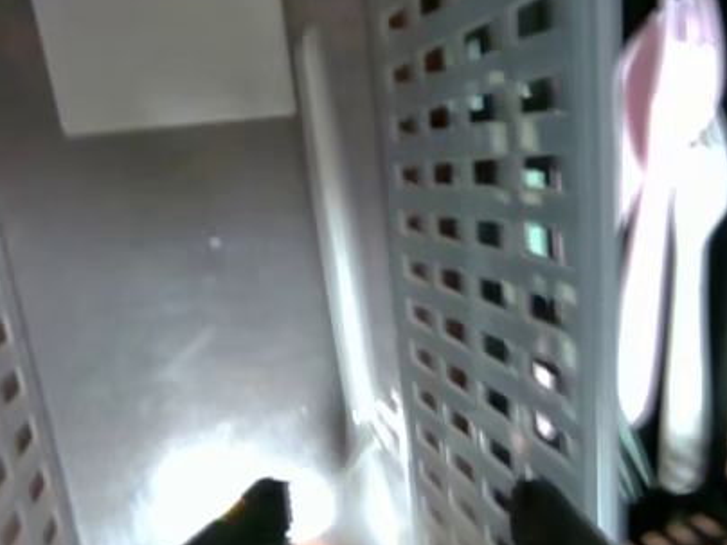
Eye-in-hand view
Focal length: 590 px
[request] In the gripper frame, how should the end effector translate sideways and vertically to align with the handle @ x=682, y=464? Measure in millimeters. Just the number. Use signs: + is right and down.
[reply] [+115, +85]
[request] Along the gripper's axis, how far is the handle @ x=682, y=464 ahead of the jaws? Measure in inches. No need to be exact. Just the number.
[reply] 4
